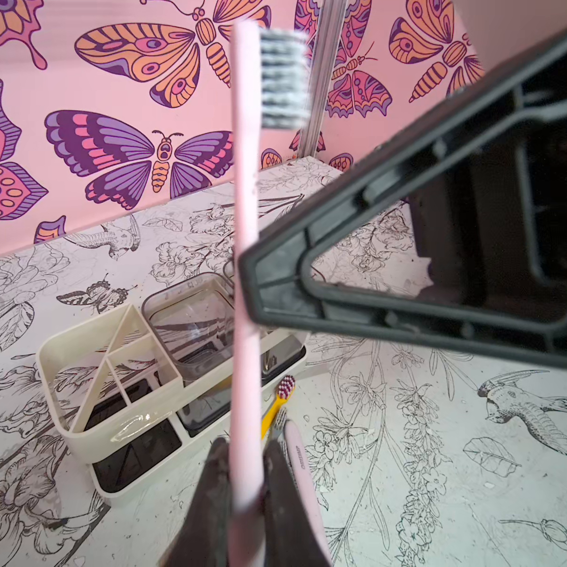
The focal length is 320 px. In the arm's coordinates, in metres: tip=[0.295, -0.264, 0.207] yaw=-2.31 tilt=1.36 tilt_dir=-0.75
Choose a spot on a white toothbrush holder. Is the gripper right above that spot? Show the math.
White toothbrush holder: at (64, 353)
Going straight down, the gripper lands at: (248, 457)
Gap right in the image ≈ -0.125 m
Gap up in the image ≈ 0.103 m
Image right, in the arm's axes = (cos(yaw), sin(yaw)) = (cos(-2.31), sin(-2.31)) = (-0.674, -0.739)
Image up, in the arm's axes = (-sin(yaw), cos(yaw)) = (0.739, -0.674)
Move = gap right × image right + gap up × image up = -0.125 × (-0.674, -0.739) + 0.103 × (0.739, -0.674) = (0.160, 0.023) m
Goal = tip + move = (0.295, -0.264) + (0.160, 0.023) = (0.455, -0.241) m
Distance to move = √(0.160² + 0.023²) = 0.162 m
Lined up (within 0.02 m)? 0.162 ≥ 0.02, so no
